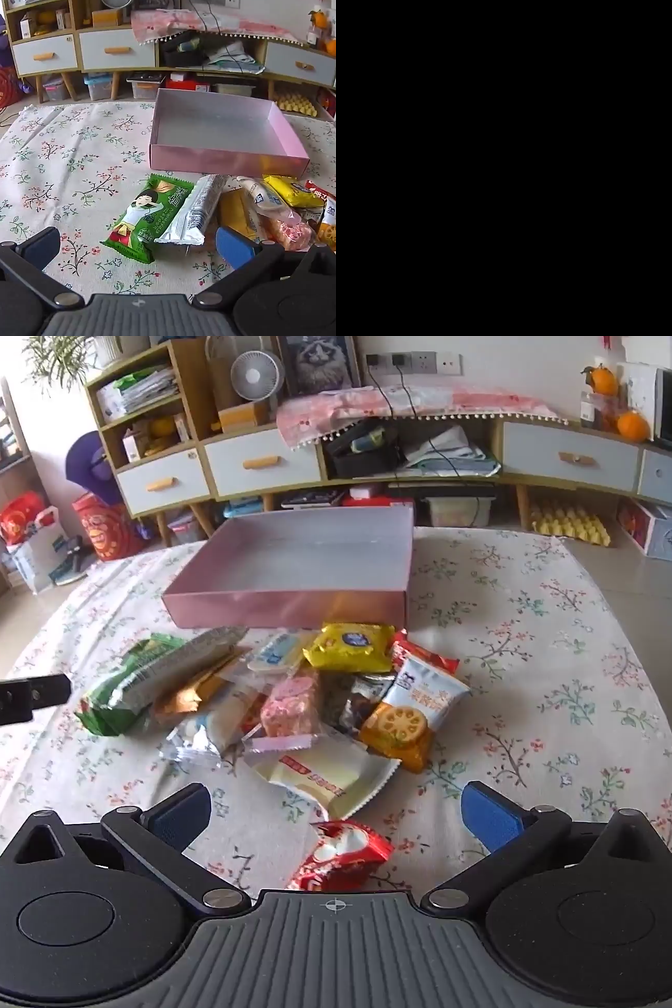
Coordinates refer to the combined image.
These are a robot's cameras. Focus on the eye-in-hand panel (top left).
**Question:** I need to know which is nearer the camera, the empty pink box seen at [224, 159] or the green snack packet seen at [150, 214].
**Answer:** green snack packet

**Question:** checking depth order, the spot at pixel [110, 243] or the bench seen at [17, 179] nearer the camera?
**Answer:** spot at pixel [110, 243]

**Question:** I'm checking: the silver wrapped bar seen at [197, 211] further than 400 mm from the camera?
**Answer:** No

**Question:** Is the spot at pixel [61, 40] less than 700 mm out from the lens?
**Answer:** No

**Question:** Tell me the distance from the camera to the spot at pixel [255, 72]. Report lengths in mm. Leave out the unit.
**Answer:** 1057

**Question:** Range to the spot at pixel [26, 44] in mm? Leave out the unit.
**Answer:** 959

